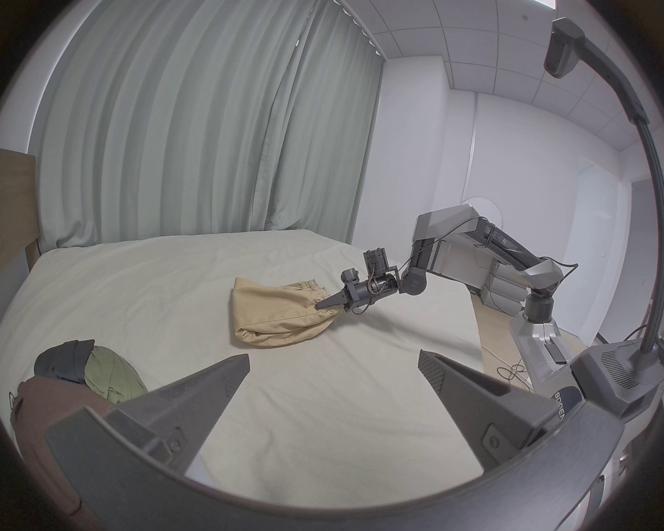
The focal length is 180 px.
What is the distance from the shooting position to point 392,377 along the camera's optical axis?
1.039 ft

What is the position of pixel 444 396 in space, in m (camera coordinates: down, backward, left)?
(0.065, -0.069, -0.056)

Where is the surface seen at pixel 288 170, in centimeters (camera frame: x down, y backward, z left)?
(-76.1, -133.6, 34.5)

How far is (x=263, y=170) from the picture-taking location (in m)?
1.163

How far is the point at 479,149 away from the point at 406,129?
3.815 ft

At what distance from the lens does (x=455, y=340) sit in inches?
18.18

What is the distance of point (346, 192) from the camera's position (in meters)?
2.025

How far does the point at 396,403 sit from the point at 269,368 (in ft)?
0.762

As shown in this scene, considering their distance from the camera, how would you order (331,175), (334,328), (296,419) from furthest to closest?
(331,175)
(334,328)
(296,419)

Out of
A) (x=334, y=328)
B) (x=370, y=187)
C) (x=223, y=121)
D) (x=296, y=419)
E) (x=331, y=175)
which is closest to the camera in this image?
(x=296, y=419)

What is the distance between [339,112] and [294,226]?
4.016ft

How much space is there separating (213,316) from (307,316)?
0.739ft

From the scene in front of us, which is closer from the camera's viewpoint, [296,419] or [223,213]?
[296,419]

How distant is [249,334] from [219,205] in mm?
1084

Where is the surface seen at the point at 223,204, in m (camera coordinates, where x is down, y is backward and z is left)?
(-0.414, -1.077, 0.730)

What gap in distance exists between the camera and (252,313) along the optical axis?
351 mm

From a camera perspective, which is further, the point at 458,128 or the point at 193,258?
the point at 458,128

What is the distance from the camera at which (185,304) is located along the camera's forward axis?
37.2 centimetres

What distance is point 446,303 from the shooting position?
0.705m

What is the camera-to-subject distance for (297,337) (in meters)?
0.353

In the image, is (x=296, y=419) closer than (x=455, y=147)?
Yes

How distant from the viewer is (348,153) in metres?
1.785

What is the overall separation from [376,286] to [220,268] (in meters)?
0.549
